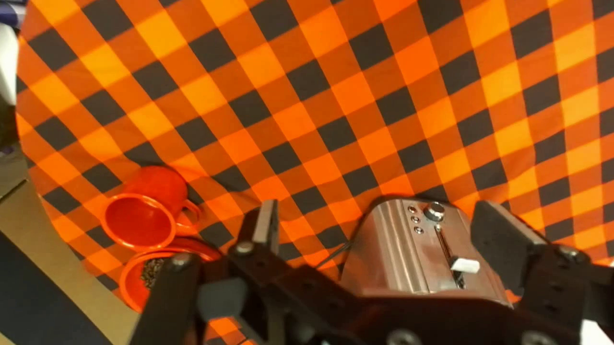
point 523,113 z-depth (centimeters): 45.1
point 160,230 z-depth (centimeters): 47.3
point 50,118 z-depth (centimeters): 46.3
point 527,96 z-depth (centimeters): 43.8
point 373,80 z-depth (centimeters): 43.0
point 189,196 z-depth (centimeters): 52.3
